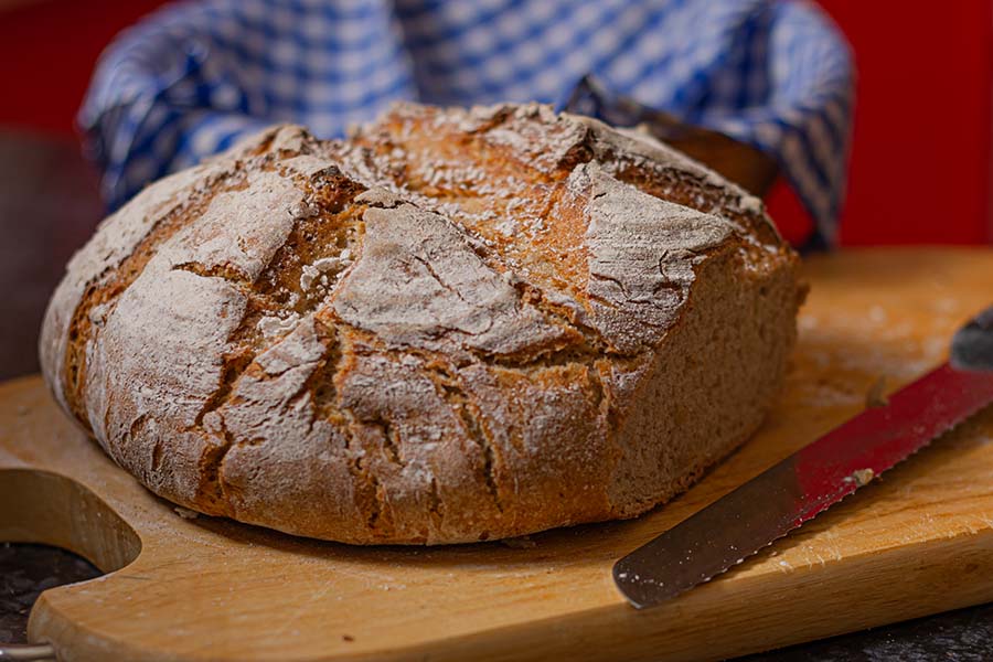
Query: The loaf of bread seen at [426, 324] length? Use a full sentence.
Result: Lengthwise, the loaf of bread seen at [426, 324] comes in at around 230 mm.
Query: From where this photo was taken, how far away is the loaf of bread seen at [426, 324]? Use a full sentence.
Result: The camera sees the loaf of bread seen at [426, 324] at a depth of 475 mm.
